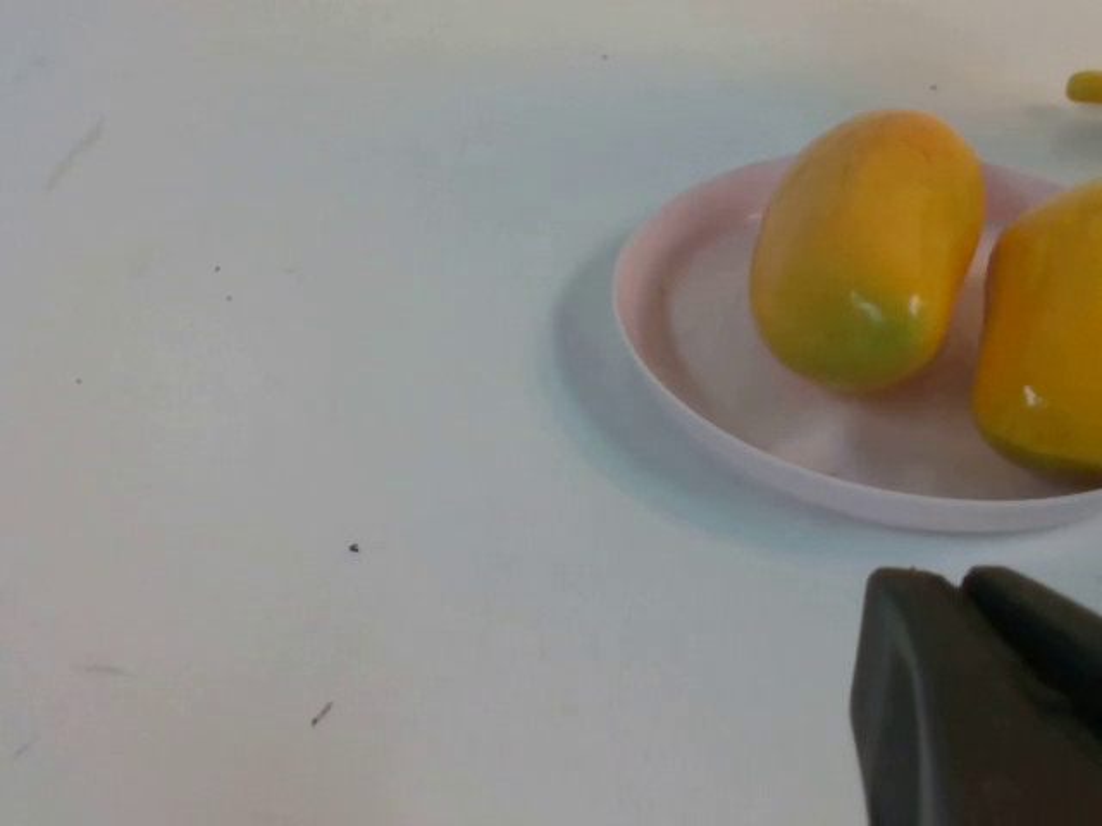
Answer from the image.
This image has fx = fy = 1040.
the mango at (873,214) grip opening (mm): 63
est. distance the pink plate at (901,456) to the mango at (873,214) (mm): 71
